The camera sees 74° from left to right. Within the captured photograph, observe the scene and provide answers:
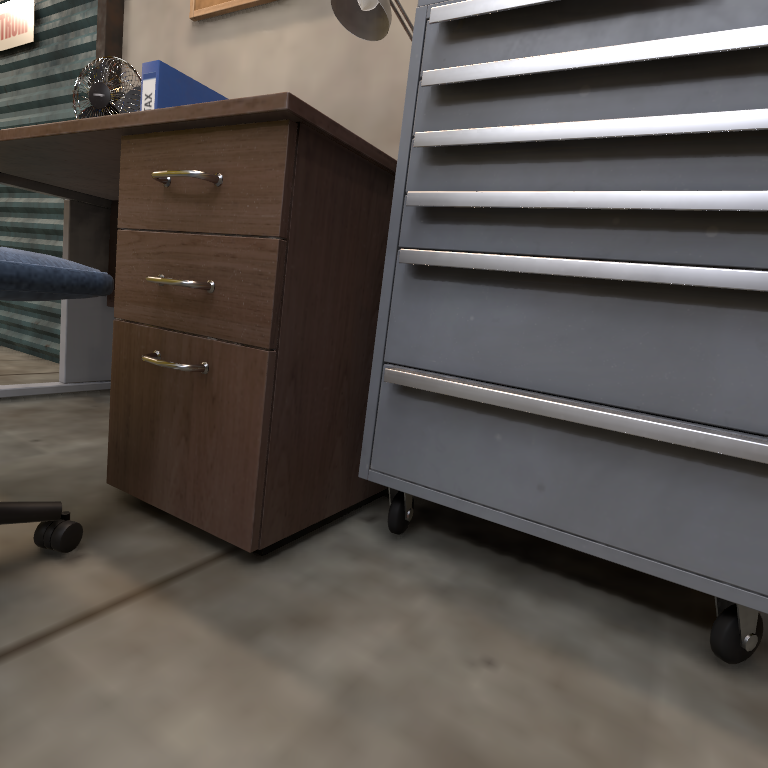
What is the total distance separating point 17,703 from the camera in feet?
1.733

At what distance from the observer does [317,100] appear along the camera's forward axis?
5.023ft

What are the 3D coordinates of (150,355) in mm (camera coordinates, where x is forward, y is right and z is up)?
(891, -412, 50)

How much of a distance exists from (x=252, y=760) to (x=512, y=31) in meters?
1.003

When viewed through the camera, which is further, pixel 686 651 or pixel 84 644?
pixel 686 651

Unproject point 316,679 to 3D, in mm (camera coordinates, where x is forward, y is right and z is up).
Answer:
(614, -82, -359)

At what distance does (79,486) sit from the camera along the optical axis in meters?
1.069

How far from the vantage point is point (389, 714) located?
0.576m

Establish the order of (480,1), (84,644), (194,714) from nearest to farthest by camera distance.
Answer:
(194,714) → (84,644) → (480,1)

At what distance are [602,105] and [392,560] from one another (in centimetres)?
80.3

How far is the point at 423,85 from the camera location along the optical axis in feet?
2.671

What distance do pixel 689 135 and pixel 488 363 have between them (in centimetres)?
40.6

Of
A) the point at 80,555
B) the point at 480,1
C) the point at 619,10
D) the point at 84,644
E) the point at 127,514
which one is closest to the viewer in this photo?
the point at 84,644

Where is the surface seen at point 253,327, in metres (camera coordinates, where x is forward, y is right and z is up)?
(0.787, -0.203, 0.088)

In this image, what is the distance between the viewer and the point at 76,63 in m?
2.087

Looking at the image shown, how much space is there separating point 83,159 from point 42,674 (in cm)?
110.7

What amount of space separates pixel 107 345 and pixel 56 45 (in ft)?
4.488

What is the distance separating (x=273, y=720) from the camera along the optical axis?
54.8 cm

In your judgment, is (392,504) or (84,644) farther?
(392,504)

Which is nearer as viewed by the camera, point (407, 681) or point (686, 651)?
point (407, 681)

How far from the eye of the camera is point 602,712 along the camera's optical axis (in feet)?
2.034

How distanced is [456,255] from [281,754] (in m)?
0.685

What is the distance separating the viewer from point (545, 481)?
791mm
